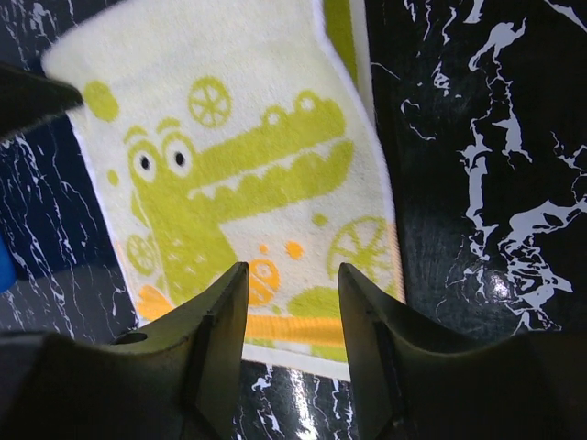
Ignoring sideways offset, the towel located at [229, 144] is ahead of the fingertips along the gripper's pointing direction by 9.4 centimeters.
